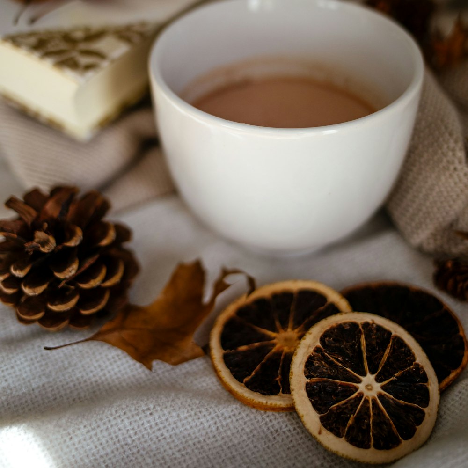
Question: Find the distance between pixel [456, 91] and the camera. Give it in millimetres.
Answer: The camera is 352 mm from pixel [456, 91].

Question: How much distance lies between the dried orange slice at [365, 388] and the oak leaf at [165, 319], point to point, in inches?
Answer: About 3.4 in apart.

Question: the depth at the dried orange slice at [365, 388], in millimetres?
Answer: 254 mm or so.

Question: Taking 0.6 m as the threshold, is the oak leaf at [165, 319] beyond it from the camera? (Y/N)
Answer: N

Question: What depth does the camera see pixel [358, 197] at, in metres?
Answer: Maybe 0.285 m.

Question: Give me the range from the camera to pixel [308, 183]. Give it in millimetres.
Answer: 270 mm from the camera.

